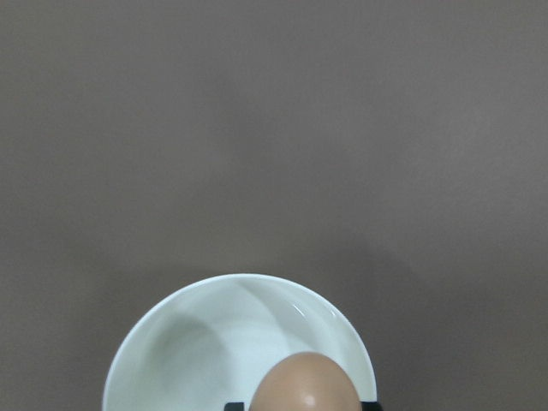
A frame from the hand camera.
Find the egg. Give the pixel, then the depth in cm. 307,384, 15 cm
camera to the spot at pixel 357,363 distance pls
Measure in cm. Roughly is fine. 18 cm
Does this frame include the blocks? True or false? False
